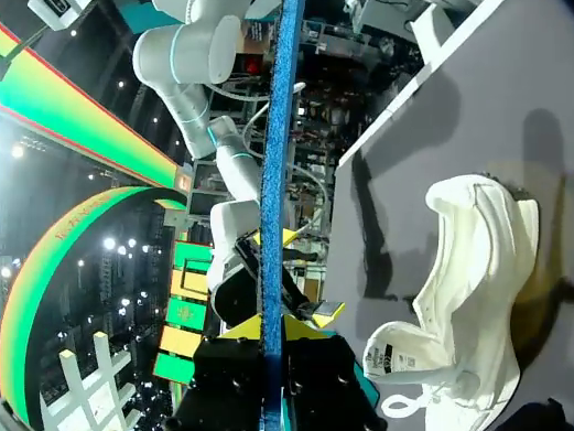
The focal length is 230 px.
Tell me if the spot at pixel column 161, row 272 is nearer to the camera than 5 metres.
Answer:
no
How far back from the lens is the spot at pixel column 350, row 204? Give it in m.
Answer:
0.763 metres from the camera.
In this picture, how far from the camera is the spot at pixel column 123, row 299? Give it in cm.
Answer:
Its depth is about 467.1 centimetres.
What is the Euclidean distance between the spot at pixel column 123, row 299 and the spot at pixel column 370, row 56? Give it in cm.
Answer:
~691.1 centimetres
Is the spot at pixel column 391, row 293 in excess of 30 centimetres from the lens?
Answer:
yes
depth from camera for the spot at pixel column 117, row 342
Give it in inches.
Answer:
That's 162.2 inches.
